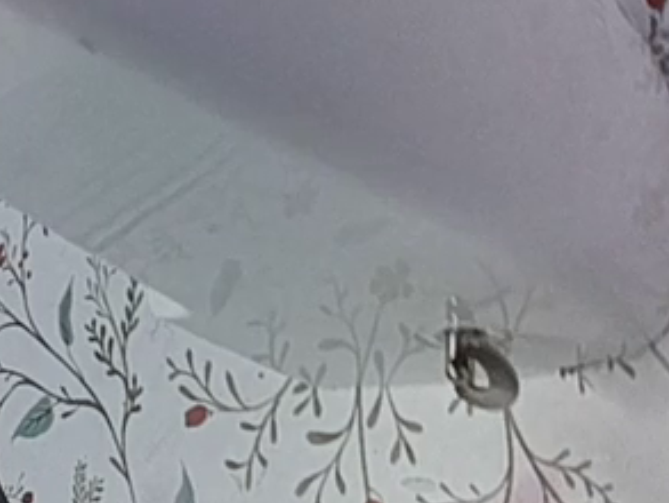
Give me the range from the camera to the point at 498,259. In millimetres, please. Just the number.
116
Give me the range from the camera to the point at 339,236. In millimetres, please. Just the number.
111
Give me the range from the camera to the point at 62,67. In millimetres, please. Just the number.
79
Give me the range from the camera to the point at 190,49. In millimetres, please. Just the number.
82
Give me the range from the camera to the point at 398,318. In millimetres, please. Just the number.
137
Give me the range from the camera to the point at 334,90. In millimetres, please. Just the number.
94
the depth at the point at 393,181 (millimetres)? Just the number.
101
